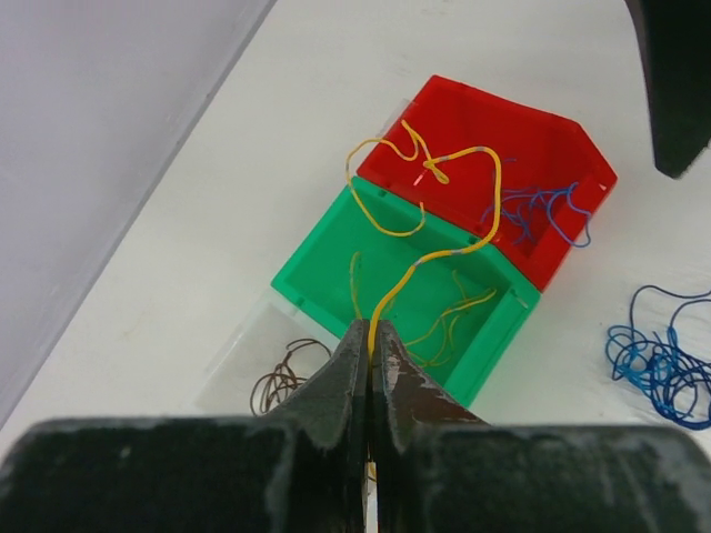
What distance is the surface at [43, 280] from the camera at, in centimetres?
56.5

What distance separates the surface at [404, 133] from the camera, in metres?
0.431

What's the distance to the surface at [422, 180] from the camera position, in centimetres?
48.1

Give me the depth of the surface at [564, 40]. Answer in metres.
0.495

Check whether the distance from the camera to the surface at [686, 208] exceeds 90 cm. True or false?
false

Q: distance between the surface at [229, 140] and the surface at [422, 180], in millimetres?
267

